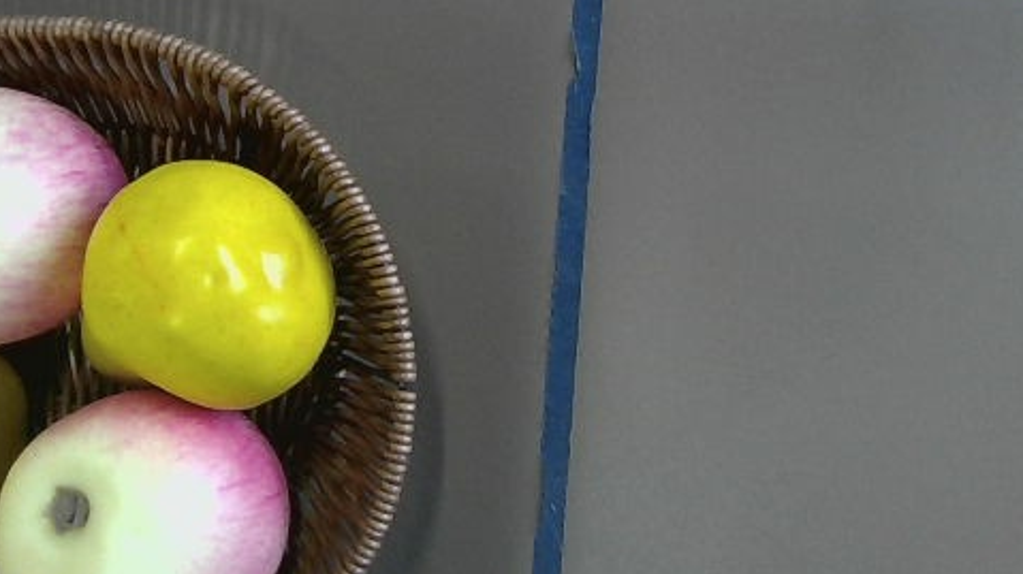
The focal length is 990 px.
Is the yellow fruit located at (210, 280) less than 10cm in width?
A: Yes
B: No
Answer: A: Yes
To drag the basket located at (167, 99) across to the yellow fruit located at (210, 280), does it go up or down in the image?
A: up
B: down
Answer: B: down
From the yellow fruit located at (210, 280), in which camera directions and by how much does the apple located at (144, 506) lie? Left/right, up/down, forward/back please.
A: left 2.1cm; down 6.5cm; forward 0.5cm
B: left 2.1cm; up 6.5cm; forward 0.5cm
C: right 2.1cm; up 6.5cm; forward 0.5cm
D: right 2.1cm; down 6.5cm; forward 0.5cm
Answer: A: left 2.1cm; down 6.5cm; forward 0.5cm
Left or right: in which direction does the basket located at (167, 99) need to move to be horizontally centred, with the camera kept still?
A: right
B: left
Answer: A: right
